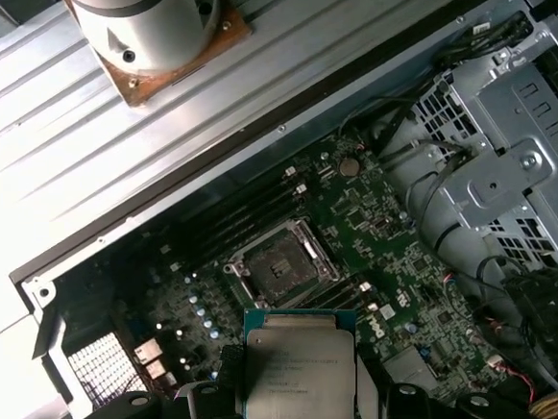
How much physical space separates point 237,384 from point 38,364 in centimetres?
19.8

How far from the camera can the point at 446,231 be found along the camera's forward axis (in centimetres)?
39.3

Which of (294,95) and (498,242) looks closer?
(294,95)

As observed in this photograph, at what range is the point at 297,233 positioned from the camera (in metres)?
0.386

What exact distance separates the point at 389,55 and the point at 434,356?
296mm

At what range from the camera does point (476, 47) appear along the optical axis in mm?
296

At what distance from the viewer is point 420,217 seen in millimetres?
352

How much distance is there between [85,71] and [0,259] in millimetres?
267

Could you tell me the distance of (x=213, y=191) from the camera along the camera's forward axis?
0.354 metres

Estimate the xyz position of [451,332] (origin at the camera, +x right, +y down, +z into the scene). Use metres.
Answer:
(0.176, 0.124, 0.385)

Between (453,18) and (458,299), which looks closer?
(453,18)

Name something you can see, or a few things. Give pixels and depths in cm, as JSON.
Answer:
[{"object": "silver drive cage", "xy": [510, 160], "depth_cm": 30.9}, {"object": "cpu", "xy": [299, 370], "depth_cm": 14.8}]

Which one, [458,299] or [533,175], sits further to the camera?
[458,299]

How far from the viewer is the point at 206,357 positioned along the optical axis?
0.387 metres

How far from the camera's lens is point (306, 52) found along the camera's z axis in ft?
1.393

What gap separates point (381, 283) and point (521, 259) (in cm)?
13.8

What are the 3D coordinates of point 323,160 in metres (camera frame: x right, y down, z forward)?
(0.046, -0.051, 0.396)

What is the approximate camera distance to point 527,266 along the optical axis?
366mm
